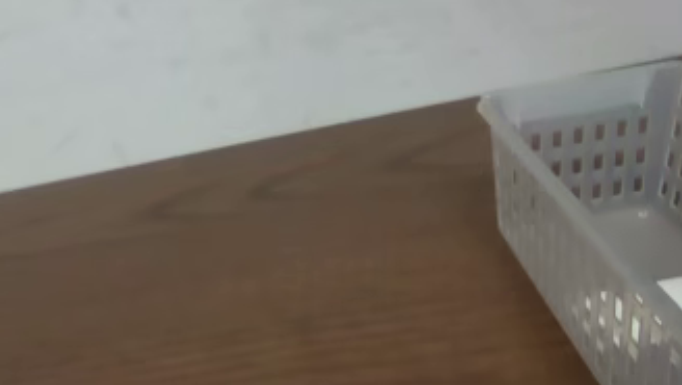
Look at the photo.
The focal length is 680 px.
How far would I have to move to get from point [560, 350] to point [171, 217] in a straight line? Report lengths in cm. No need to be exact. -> Roughly 30 centimetres in a straight line.
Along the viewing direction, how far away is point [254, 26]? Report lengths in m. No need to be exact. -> That's 0.58 metres.
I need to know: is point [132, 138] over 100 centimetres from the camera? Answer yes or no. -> no
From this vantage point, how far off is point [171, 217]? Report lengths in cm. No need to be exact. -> Looks like 52 centimetres.
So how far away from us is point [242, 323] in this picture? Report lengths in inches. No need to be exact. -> About 15 inches.
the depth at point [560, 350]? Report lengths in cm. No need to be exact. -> It's roughly 35 centimetres from the lens.
